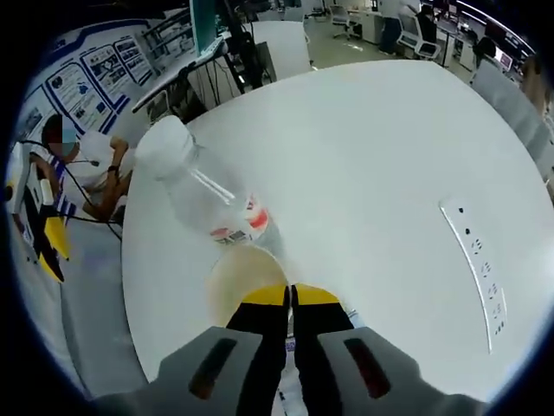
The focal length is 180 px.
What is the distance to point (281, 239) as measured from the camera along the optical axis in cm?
21.9

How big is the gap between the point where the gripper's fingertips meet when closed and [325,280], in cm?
7.4

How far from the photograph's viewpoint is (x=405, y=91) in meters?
0.32

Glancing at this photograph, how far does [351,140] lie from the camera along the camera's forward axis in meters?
0.27

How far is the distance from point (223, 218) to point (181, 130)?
2.51 inches

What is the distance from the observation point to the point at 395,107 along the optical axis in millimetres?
293

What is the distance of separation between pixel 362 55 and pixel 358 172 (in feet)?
10.61

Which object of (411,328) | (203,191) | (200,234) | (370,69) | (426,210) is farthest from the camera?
(370,69)

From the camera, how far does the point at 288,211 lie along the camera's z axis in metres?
0.24

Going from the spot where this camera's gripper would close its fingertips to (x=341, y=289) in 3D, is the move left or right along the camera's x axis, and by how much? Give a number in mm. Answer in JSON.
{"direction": "right", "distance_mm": 49}

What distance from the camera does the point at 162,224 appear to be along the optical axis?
0.27 meters

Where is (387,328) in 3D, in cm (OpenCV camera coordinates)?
(11.1, 14.0, 14.3)

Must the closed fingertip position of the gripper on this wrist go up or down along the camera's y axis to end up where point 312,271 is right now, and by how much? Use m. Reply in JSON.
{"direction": "down", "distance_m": 0.023}

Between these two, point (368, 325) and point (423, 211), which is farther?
point (423, 211)

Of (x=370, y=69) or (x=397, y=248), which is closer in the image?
(x=397, y=248)

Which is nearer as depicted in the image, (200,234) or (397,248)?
(397,248)

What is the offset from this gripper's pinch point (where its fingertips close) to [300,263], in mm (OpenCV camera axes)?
(5, 15, 74)

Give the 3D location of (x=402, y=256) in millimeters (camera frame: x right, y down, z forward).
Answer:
(137, 64, 177)

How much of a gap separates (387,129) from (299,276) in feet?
0.90

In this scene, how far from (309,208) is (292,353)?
176 millimetres

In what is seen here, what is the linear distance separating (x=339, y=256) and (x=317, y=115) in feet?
0.83

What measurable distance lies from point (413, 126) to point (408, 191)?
0.499ft

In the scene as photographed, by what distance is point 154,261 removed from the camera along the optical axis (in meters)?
0.24

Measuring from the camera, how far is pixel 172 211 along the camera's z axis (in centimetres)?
27.9

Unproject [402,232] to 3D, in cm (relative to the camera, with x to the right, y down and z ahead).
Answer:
(14.1, 3.8, 19.0)

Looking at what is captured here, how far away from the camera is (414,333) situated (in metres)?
0.13

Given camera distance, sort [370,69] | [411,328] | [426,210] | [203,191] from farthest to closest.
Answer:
[370,69], [426,210], [411,328], [203,191]
